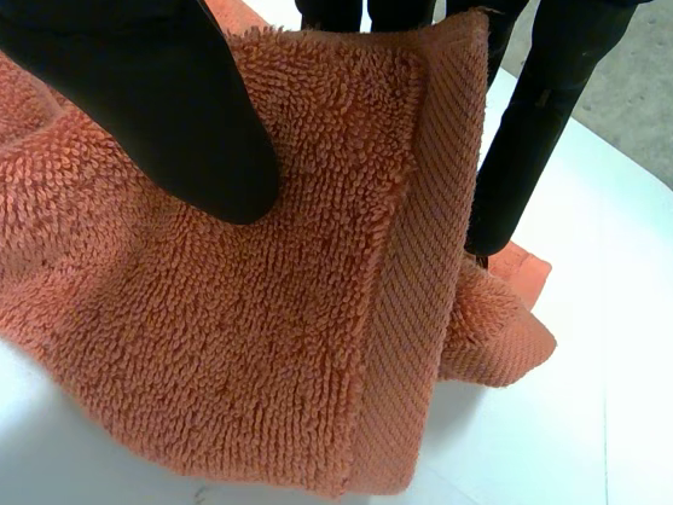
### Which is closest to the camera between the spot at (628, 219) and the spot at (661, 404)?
spot at (661, 404)

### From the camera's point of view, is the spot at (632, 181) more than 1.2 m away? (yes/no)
no

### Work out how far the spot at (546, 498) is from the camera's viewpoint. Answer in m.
0.180

